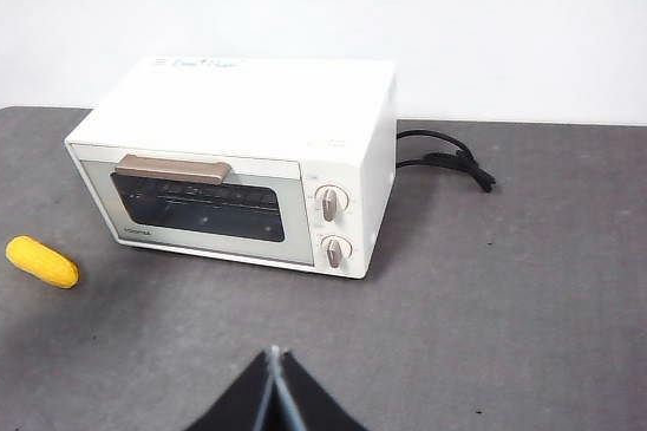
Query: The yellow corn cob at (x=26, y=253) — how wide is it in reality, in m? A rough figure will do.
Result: 0.04m
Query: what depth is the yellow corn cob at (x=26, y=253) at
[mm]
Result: 746mm
